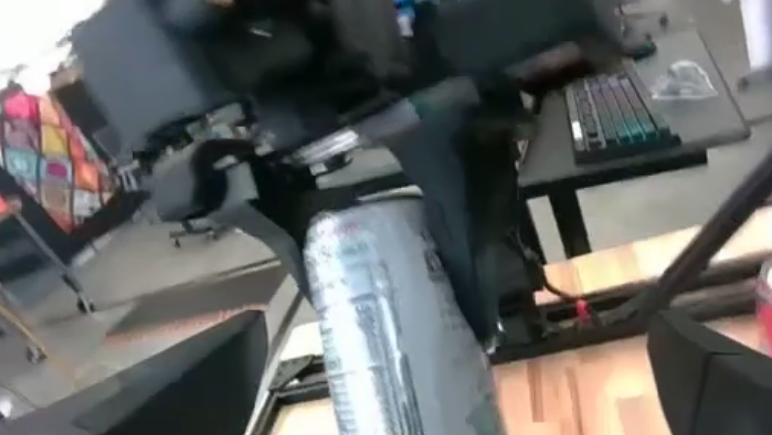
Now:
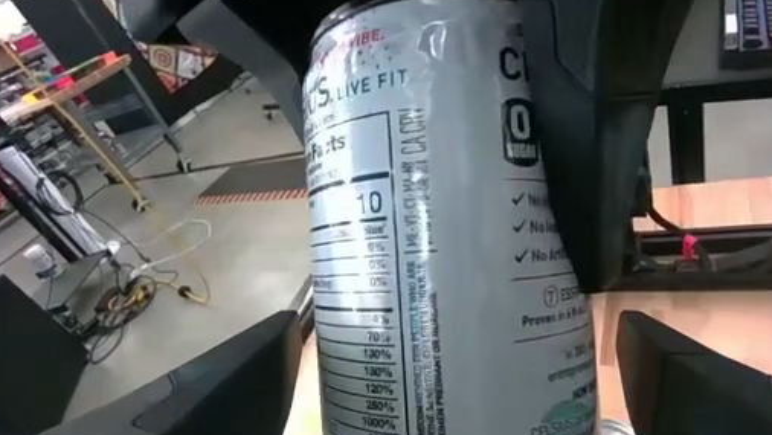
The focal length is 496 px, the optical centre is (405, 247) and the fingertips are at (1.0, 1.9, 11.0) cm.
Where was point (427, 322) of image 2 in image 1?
[401, 370]
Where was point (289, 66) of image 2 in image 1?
[289, 236]
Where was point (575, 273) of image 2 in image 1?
[475, 336]
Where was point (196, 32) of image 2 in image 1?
[218, 218]
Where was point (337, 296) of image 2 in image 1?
[345, 364]
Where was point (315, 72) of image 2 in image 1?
[316, 243]
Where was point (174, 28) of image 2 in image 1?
[202, 214]
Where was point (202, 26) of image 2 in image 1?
[226, 215]
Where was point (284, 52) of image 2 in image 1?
[286, 229]
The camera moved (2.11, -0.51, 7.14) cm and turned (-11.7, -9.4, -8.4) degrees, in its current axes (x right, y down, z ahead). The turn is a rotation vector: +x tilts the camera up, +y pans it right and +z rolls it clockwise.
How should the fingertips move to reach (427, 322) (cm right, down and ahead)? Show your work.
In image 1: (401, 370)
Lens distortion: small
With the camera's turn undone = (401, 370) rotated by (11.7, 9.4, 8.4) degrees = (472, 271)
Shift in y = 271 - 322 = -51 px
Pixels from centre = 271 - 247 = 24 px
Depth = (focal length · move down - pixels from centre · move ahead) / shift = (496 · (-0.51) - 24 · 7.14) / (-51) = (-252.96 - 171.36) / (-51) = -424.32 / (-51) = 8.3 cm
Right of the camera = (x - centre x) · depth / focal length = (427 - 405) · 8.3 / 496 = 0.4 cm
Down from the camera = (y - centre y) · depth / focal length = (322 - 247) · 8.3 / 496 = 1.3 cm
Offset = (right, down, depth) - fingertips = (0.4, 1.3, 8.3) - (1.0, 1.9, 11.0) = (-0.6, -0.6, -2.7) cm
If I closed now, would that point be between the fingertips? maybe
